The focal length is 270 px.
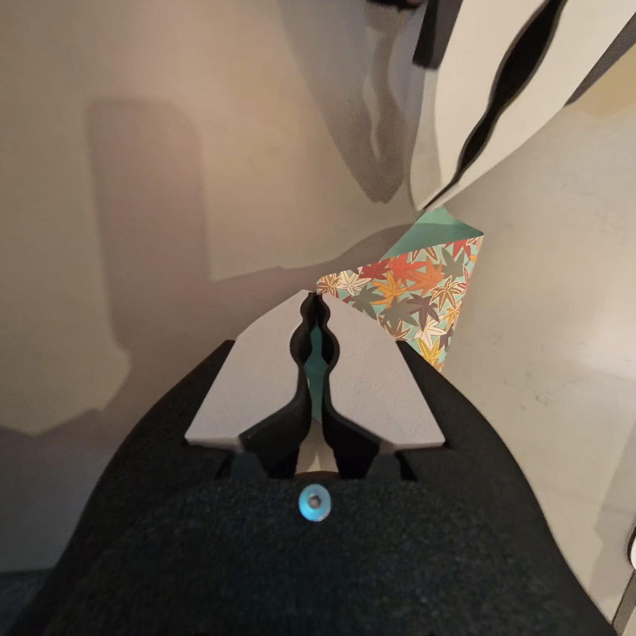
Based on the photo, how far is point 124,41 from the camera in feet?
0.415

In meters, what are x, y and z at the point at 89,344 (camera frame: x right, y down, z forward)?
(-0.119, 0.014, 0.139)

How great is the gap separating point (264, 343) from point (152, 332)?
88 mm

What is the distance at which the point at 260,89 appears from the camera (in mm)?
142

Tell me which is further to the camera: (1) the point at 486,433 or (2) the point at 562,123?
(2) the point at 562,123

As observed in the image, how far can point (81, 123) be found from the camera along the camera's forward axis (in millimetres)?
127

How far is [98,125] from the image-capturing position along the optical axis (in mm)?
128

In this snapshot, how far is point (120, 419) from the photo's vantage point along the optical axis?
14.6cm

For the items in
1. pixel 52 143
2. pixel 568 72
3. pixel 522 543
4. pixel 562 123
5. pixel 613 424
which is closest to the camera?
pixel 522 543

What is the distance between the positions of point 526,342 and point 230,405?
221 mm

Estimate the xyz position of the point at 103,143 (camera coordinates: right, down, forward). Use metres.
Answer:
(-0.104, -0.085, 0.130)

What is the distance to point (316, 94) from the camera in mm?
148

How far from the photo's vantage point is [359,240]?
163 mm

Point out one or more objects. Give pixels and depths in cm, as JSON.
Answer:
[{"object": "desk", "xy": [550, 309], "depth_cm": 20.1}, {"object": "paper", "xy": [406, 289], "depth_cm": 13.4}]

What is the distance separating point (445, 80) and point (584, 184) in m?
0.186

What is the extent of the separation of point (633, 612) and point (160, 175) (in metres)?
0.559

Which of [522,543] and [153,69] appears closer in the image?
[522,543]

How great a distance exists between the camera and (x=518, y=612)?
0.038m
